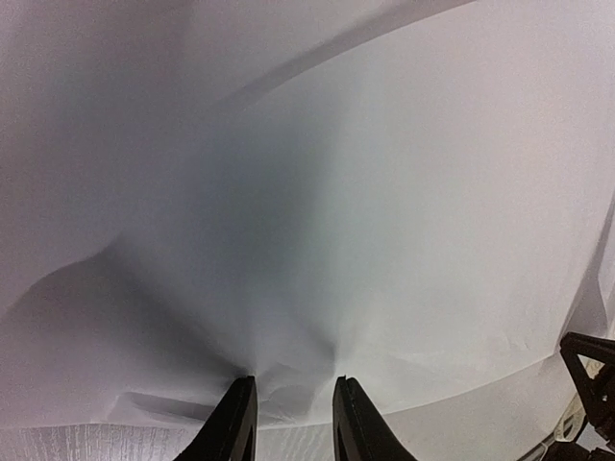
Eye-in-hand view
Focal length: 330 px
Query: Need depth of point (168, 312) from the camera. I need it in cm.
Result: ~8.1 cm
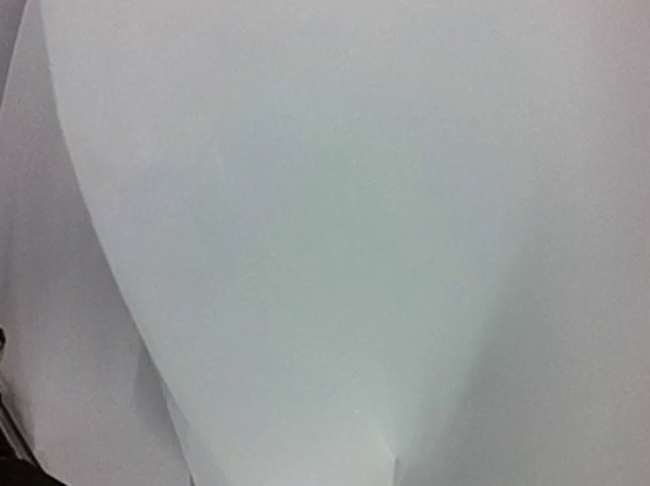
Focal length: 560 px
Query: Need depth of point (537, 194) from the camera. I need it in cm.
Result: ~18.4 cm
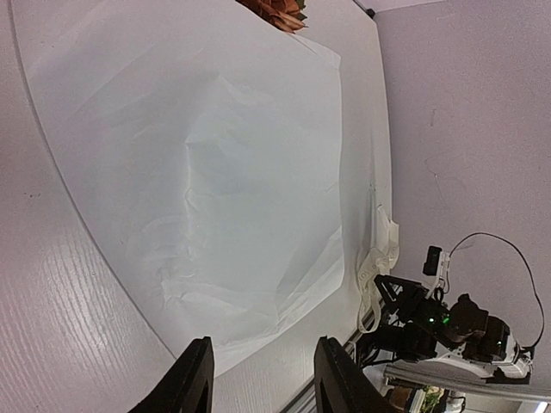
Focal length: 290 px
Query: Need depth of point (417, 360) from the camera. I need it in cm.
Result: ~51.0 cm
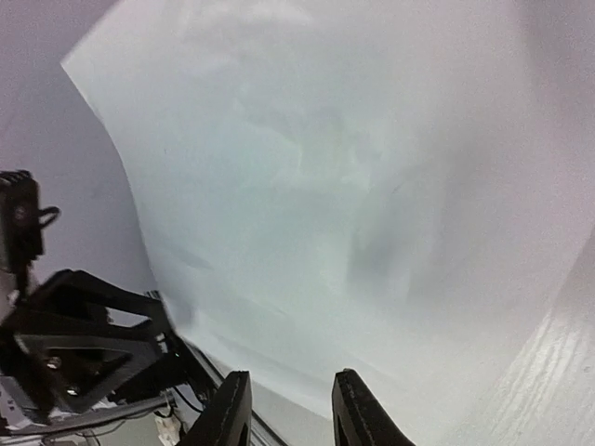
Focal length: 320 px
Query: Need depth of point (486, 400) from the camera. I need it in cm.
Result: ~13.4 cm
